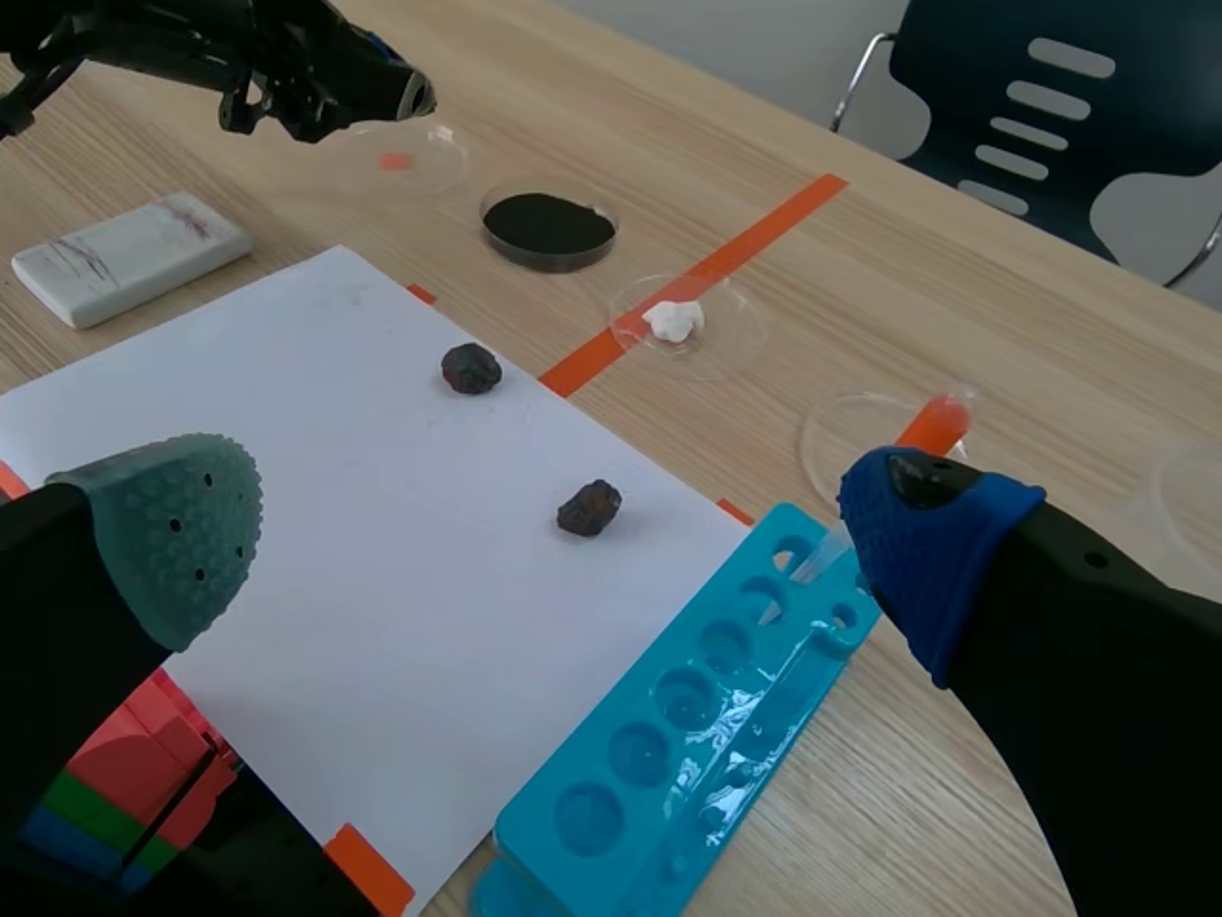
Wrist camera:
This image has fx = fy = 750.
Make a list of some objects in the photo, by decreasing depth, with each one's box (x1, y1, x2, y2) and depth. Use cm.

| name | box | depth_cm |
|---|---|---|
| black chair | [831, 0, 1222, 262] | 102.6 |
| clear petri dish | [328, 117, 468, 201] | 52.6 |
| black powder dish | [481, 180, 619, 273] | 48.7 |
| clear petri dish | [609, 275, 769, 380] | 44.6 |
| white lump | [643, 300, 705, 344] | 43.0 |
| clear petri dish | [798, 392, 968, 506] | 40.8 |
| clear petri dish | [1106, 445, 1222, 602] | 39.3 |
| dark rock | [441, 342, 502, 395] | 37.9 |
| dark rock | [558, 480, 622, 537] | 33.5 |
| white paper sheet | [0, 248, 745, 915] | 32.0 |
| blue test tube rack | [470, 504, 878, 917] | 20.4 |

